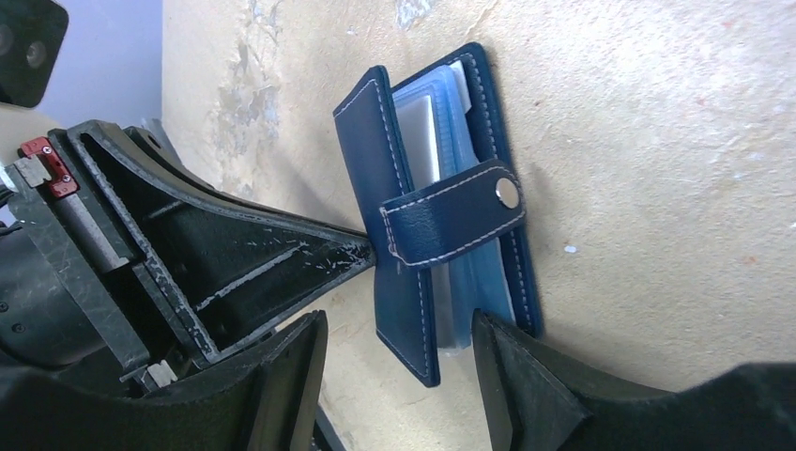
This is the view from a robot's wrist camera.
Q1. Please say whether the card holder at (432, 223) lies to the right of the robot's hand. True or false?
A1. True

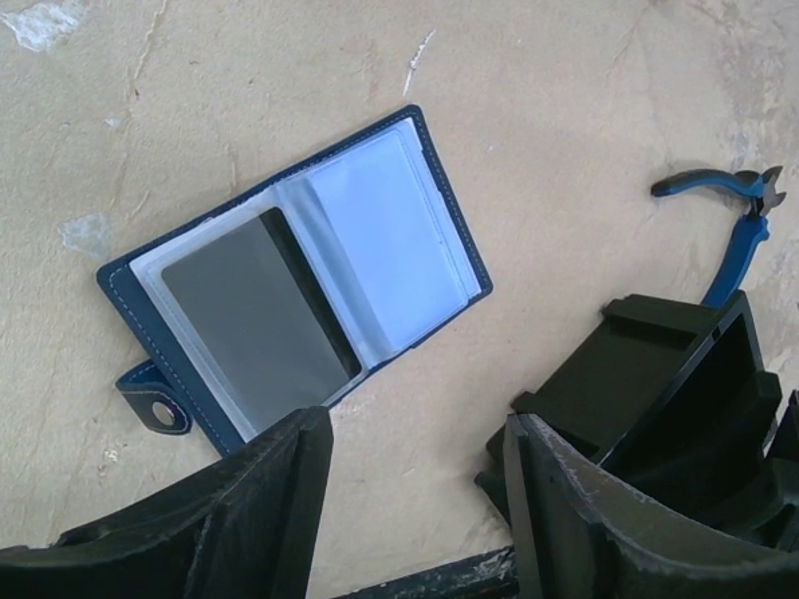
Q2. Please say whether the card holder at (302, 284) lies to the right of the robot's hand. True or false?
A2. False

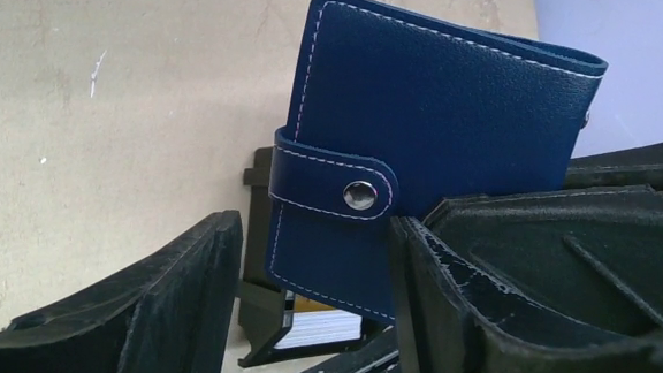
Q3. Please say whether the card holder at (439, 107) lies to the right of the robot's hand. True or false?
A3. True

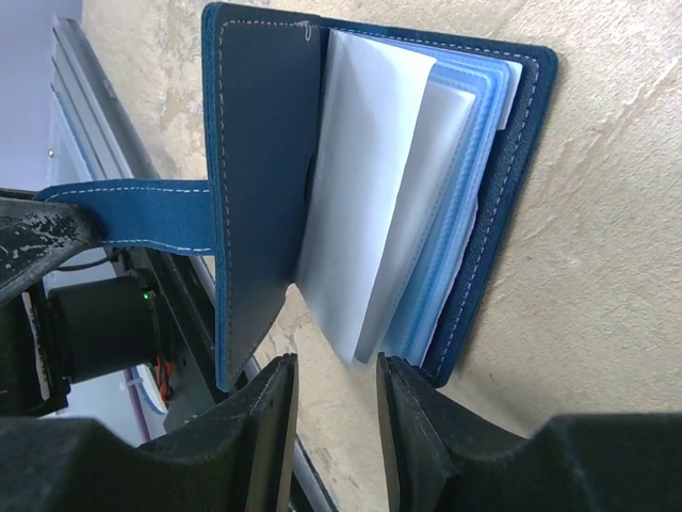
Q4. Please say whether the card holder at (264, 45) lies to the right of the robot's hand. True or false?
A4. False

